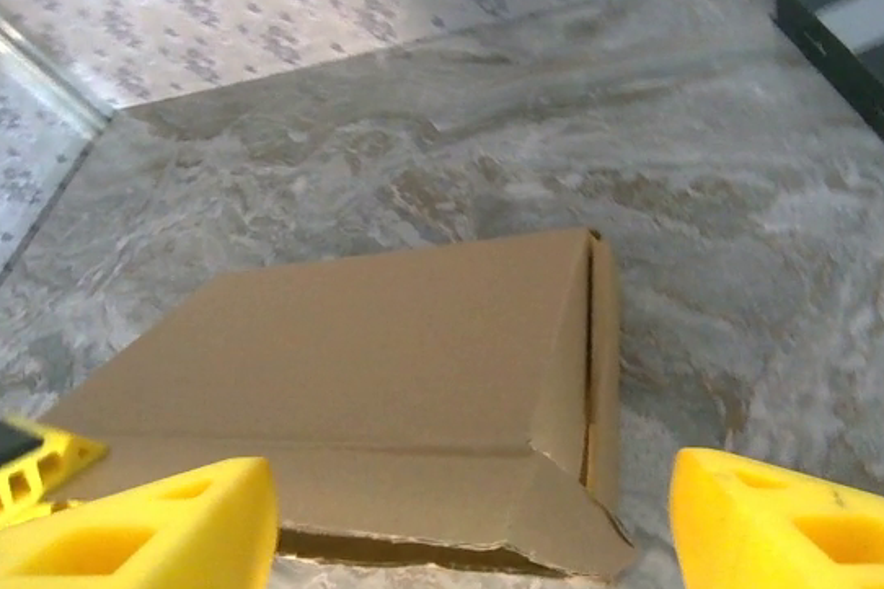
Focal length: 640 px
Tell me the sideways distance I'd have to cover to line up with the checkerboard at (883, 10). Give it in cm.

23.9 right

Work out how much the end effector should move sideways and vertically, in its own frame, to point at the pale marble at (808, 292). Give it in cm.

17.7 right; 9.1 down

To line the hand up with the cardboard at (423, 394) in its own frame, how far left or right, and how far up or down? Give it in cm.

1.8 left; 8.9 down

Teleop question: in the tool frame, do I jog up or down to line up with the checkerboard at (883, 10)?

up

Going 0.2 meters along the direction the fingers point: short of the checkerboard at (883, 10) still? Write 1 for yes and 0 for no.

1

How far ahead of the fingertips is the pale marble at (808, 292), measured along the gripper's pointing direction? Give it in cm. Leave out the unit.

21.7

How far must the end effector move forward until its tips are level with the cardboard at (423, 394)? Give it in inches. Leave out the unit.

5.2

